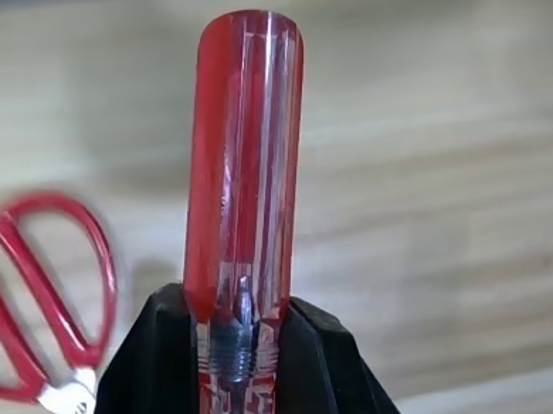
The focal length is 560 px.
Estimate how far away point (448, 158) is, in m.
0.28
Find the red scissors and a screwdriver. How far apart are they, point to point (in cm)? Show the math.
Red scissors: at (40, 284), depth ≈ 25.8 cm
Screwdriver: at (241, 207), depth ≈ 12.2 cm
Difference across the image ≈ 8.3 cm
Depth difference = 25.8 - 12.2 = 13.6 cm
Distance = √(difference across the image² + depth difference²) = √(8.3² + 13.6²) = 15.9 cm
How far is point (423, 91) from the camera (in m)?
0.29
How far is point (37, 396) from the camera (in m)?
0.25
